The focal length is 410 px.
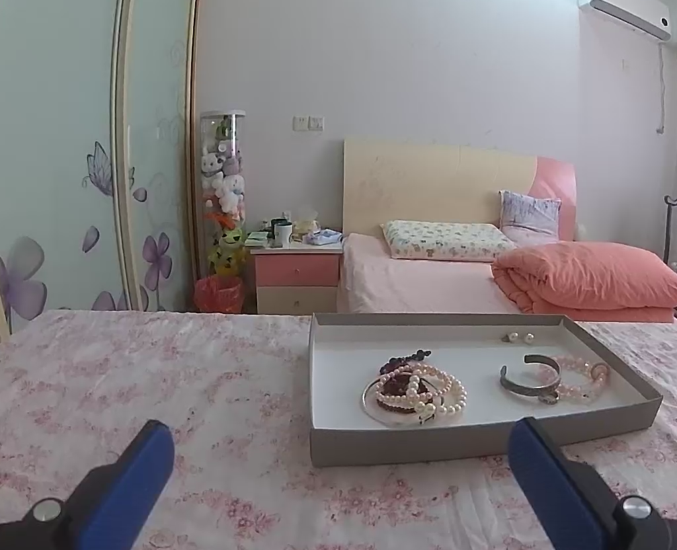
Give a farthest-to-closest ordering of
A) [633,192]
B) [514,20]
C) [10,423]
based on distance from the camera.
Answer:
1. [633,192]
2. [514,20]
3. [10,423]

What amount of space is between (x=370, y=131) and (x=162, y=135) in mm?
1136

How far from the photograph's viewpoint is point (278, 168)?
2266 mm

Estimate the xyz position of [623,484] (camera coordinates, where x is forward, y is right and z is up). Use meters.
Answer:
(0.224, 0.222, -0.156)

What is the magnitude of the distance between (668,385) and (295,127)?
2.187 meters

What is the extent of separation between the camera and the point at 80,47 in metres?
1.000

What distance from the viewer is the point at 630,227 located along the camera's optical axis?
2.419 m

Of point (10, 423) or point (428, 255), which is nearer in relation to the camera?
point (10, 423)

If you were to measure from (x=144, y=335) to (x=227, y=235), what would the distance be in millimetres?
1755

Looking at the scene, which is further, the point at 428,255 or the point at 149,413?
the point at 428,255

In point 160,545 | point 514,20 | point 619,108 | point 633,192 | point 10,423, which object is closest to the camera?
point 160,545

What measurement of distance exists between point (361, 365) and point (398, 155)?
1978 millimetres

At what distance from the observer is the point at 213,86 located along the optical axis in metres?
2.109

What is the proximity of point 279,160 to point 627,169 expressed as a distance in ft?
7.862

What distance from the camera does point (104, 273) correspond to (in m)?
1.340

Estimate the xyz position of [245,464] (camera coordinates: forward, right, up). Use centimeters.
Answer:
(26.6, -6.8, -13.6)

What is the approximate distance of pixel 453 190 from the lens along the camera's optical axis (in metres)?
2.246

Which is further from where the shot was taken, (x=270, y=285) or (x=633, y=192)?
(x=633, y=192)

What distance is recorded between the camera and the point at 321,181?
229.5cm

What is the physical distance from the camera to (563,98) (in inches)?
85.51

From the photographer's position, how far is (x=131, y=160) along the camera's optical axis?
1.476m

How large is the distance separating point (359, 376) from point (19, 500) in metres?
0.326

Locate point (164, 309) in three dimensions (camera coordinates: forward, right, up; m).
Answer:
(1.882, -0.860, -0.156)
